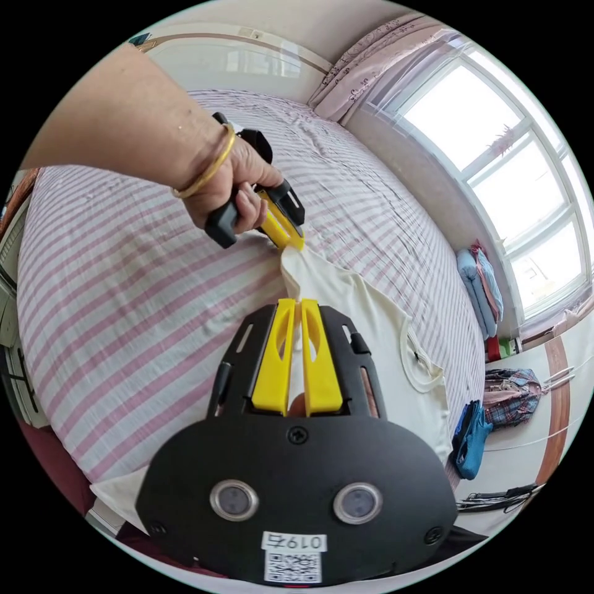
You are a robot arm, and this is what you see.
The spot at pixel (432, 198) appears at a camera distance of 48 inches.
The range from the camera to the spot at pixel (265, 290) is 12 inches.
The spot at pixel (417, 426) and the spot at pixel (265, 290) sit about 21 inches from each other.
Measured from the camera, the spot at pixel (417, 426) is 13 inches away.
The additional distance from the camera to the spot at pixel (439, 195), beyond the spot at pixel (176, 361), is 38 inches.
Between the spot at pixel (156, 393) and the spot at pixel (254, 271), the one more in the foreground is the spot at pixel (156, 393).
